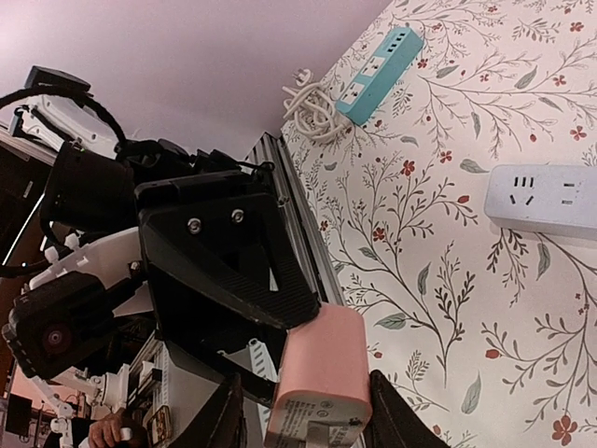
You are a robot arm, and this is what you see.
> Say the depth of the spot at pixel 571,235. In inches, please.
I'd say 6.4 inches.
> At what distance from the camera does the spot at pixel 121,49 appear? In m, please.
About 0.496 meters.
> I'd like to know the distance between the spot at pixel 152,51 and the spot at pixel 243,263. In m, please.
0.561 meters or so.
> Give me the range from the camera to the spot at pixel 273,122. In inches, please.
Roughly 26.7 inches from the viewpoint.
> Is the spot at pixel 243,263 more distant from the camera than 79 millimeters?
Yep.
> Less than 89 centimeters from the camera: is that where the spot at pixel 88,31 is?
Yep.
